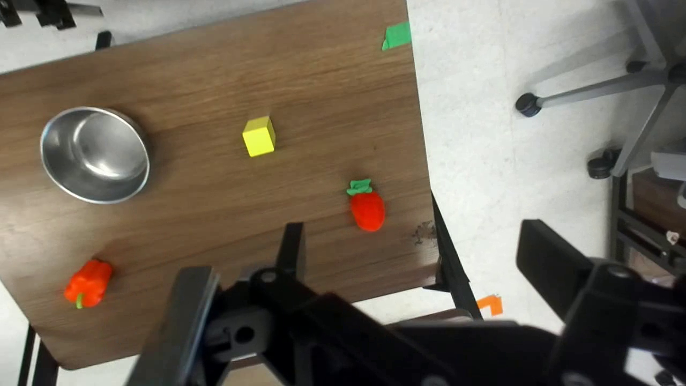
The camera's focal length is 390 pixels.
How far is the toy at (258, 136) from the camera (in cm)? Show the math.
Physical span ≈ 4.5 cm
Edge pixels: (254, 119), (263, 154)
Apparent span = √((263 − 254)² + (154 − 119)²) = 36 px
Depth = focal length × physical span ÷ apparent span = 390 × 4.5 ÷ 36 = 48.8 cm
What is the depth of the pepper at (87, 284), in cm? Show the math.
Physical span ≈ 6.6 cm
Edge pixels: (76, 307), (100, 261)
Apparent span = √((100 − 76)² + (307 − 261)²) = 52 px
Depth = focal length × physical span ÷ apparent span = 390 × 6.6 ÷ 52 = 49.5 cm
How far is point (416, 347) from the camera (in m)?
0.080
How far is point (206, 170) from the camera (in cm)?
52.5
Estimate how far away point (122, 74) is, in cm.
47.2
